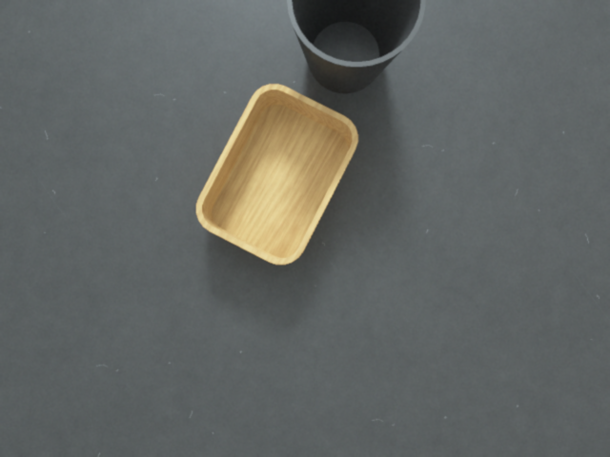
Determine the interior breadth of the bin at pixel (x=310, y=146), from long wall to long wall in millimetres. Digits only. 75
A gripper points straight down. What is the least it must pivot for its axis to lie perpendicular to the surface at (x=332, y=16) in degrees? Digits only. 81
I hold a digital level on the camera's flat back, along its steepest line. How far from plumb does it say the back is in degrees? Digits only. 87
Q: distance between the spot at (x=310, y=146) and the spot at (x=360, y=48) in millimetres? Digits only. 88
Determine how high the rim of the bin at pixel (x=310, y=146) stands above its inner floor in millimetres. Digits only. 34
